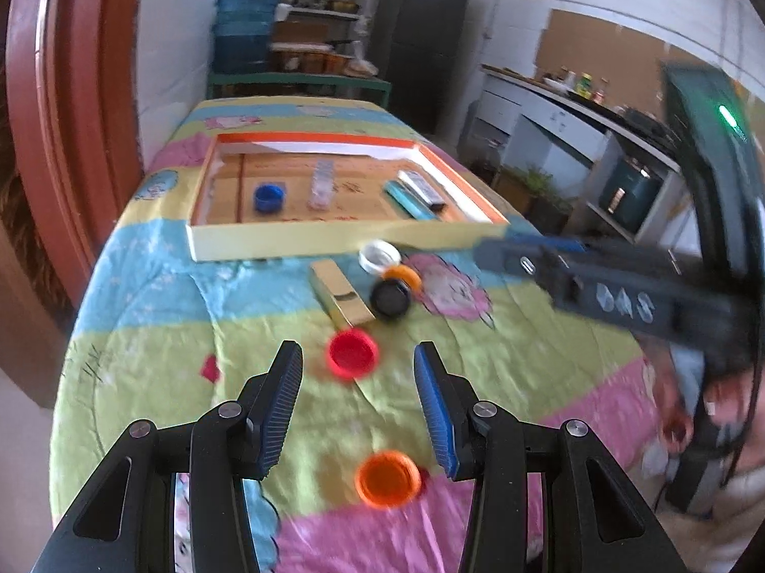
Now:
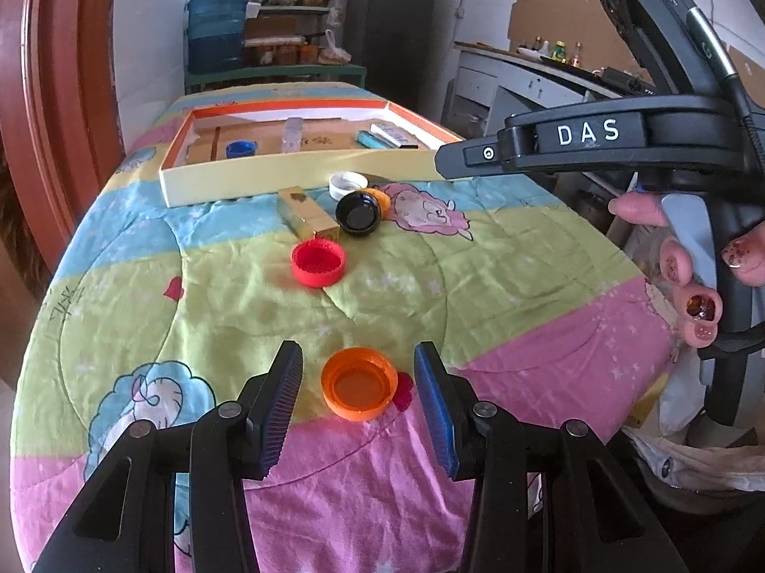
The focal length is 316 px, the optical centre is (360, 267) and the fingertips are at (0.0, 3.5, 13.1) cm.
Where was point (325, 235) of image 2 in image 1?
[359, 326]
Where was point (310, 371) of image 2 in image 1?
[343, 463]
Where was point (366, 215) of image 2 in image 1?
[398, 300]
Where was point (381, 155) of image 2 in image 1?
[415, 228]
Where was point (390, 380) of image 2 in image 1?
[412, 477]
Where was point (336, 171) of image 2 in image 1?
[368, 239]
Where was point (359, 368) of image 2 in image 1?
[387, 467]
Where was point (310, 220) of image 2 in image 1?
[343, 303]
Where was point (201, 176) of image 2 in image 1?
[232, 237]
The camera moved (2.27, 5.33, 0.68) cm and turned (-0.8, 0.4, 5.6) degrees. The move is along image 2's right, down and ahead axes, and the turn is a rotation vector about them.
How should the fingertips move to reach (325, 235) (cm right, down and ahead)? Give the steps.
Match in image 1: (359, 326)
Lens distortion: small
Corrected for the turn = (359, 326) rotated by (0.8, -0.4, -5.6) degrees = (362, 321)
Shift in y = 321 - 235 = 86 px
Pixels from centre = 321 - 267 = 54 px
Depth = (focal length * move down - pixels from centre * move ahead) / shift = (316 * 5.33 - 54 * 0.68) / 86 = (1684.28 - 36.72) / 86 = 1647.56 / 86 = 19.2 cm
Right of the camera = (x - centre x) * depth / focal length = (325 - 360) * 19.2 / 316 = -2.1 cm
Down from the camera = (y - centre y) * depth / focal length = (235 - 267) * 19.2 / 316 = -1.9 cm
Offset = (right, down, depth) - fingertips = (-2.1, -1.9, 19.2) - (0.0, 3.5, 13.1) = (-2.1, -5.4, 6.1) cm
Would closing now pinch that exact spot? no
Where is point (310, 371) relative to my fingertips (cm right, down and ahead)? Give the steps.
Match in image 1: (343, 463)
Lens distortion: too large to triangulate
Depth ≈ 13.3 cm
Right of the camera ≈ -2.2 cm
Down from the camera ≈ 4.6 cm
Offset = (right, down, depth) - fingertips = (-2.2, 4.6, 13.3) - (0.0, 3.5, 13.1) = (-2.2, 1.1, 0.2) cm
Would closing now pinch that exact spot? maybe
